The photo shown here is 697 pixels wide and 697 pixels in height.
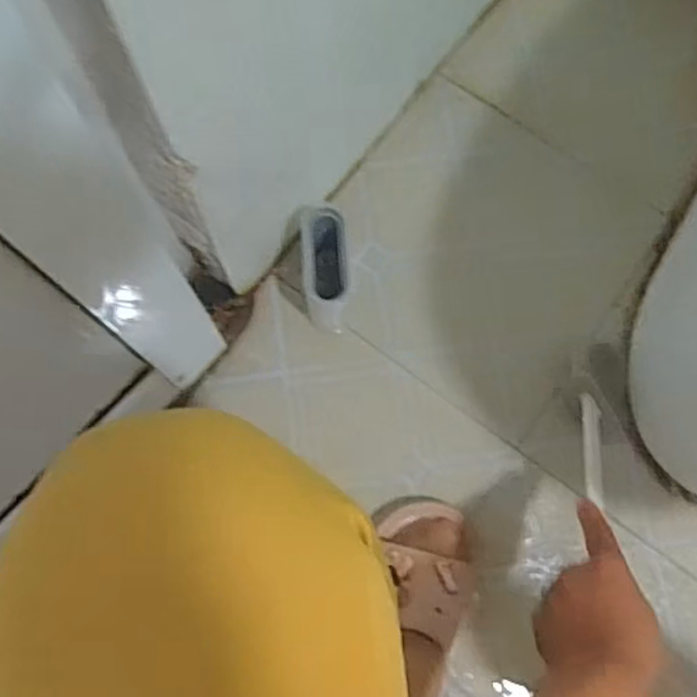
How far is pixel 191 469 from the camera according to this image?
243 mm

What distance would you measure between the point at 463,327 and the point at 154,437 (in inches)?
19.46

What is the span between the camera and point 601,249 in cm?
72.7

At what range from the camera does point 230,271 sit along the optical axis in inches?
25.02

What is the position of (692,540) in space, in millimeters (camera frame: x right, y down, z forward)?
(314, 175, 669)

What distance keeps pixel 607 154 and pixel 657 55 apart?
0.133 meters

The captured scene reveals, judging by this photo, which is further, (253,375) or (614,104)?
(614,104)

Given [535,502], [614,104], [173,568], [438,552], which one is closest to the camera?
[173,568]

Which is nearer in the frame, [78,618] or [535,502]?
[78,618]

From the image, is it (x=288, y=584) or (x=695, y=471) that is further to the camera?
(x=695, y=471)

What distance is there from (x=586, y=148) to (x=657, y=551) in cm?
41.8

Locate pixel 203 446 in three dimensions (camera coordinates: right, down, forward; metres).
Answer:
(-0.050, 0.034, 0.252)

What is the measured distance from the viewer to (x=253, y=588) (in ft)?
0.773

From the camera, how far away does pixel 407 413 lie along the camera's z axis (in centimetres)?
68.9

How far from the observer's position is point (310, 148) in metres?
0.626

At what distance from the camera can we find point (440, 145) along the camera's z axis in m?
0.759

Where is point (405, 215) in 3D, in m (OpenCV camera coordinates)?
(0.059, -0.137, 0.742)

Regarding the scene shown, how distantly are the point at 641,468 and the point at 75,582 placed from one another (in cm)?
57.6

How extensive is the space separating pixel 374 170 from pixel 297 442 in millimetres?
290

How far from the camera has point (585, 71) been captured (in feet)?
2.618

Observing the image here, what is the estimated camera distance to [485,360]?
2.298ft

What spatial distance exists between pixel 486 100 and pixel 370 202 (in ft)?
0.589

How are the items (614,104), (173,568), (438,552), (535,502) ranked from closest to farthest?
(173,568)
(438,552)
(535,502)
(614,104)
